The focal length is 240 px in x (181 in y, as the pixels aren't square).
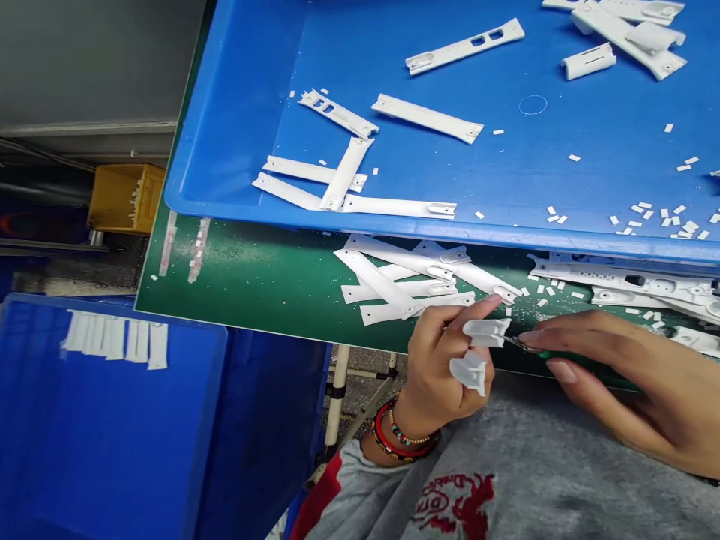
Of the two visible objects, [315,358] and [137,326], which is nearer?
[137,326]

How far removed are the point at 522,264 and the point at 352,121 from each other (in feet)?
0.82

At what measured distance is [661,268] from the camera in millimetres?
141

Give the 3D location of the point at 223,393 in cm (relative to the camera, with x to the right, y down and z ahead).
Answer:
(-16.6, 20.5, 35.2)

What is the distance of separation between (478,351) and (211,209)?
0.775 feet

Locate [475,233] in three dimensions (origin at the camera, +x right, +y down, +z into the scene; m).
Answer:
(0.071, -0.030, 0.140)

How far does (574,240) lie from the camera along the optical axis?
0.384 feet

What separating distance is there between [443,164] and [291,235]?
0.603 ft

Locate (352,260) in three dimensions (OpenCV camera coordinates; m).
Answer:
(-0.006, -0.012, 0.243)

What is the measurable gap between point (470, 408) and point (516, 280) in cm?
13.3

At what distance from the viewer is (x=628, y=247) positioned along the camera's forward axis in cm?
10.6

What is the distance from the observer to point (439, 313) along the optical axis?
0.495 ft

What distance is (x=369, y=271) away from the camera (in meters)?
0.24

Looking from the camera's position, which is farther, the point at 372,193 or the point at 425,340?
the point at 372,193

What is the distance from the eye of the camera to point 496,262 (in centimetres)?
20.0

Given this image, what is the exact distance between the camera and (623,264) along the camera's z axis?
0.496 feet

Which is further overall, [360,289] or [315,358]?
[315,358]

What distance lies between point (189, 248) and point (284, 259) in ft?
0.43

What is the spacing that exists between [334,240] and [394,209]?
79mm

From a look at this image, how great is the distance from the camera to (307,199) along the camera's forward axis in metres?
0.26

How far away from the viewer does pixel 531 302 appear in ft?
0.62

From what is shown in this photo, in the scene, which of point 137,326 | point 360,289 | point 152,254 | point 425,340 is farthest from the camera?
point 137,326

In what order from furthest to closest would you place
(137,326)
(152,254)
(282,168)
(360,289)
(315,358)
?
1. (315,358)
2. (137,326)
3. (152,254)
4. (282,168)
5. (360,289)
